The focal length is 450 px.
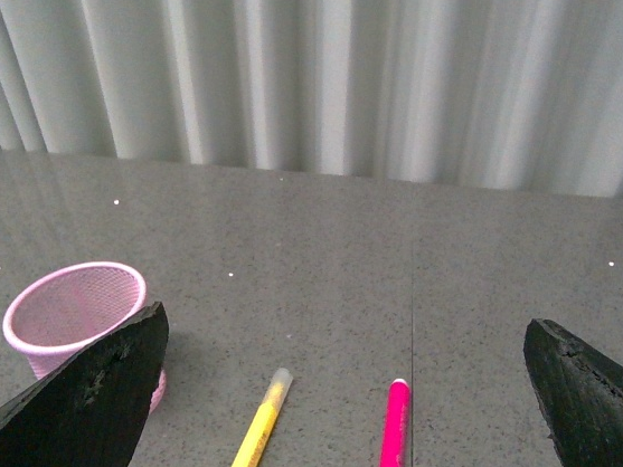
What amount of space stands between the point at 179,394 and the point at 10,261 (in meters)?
0.299

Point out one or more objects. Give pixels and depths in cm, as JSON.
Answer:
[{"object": "pink pen", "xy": [396, 435], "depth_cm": 31.4}, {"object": "cup", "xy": [69, 307], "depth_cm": 33.4}, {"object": "yellow marker", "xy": [254, 435], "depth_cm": 31.0}]

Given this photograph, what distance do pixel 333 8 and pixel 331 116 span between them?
0.149 metres

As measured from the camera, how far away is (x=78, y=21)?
2.155 ft

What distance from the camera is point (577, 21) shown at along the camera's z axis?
556 millimetres

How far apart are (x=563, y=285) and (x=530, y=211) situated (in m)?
0.170

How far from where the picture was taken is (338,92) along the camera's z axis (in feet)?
2.115

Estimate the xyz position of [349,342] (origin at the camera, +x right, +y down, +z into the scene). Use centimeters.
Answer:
(3.4, 9.8, 40.0)

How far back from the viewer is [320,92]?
667mm

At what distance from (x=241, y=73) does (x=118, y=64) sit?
0.187 m

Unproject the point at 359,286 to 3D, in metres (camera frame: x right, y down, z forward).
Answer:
(0.050, 0.055, 0.466)

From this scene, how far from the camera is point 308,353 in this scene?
38.8cm

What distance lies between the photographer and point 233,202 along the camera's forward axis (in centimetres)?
62.3

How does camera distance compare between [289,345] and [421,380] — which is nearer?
[421,380]

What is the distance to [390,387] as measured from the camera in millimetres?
352

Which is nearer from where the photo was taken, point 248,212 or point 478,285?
point 478,285

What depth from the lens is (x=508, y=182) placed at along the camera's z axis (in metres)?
0.667

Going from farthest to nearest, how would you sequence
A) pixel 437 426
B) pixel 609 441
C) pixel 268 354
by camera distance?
pixel 268 354 → pixel 437 426 → pixel 609 441
